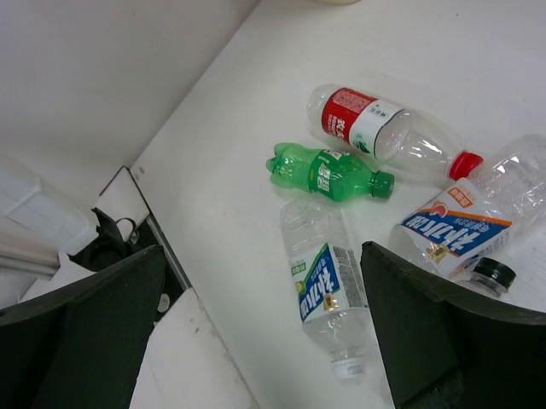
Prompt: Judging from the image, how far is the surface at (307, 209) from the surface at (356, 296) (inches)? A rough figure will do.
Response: 4

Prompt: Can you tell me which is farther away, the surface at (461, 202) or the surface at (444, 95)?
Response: surface at (444, 95)

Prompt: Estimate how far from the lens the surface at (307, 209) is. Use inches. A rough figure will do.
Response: 15

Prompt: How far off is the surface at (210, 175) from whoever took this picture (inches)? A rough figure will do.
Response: 24

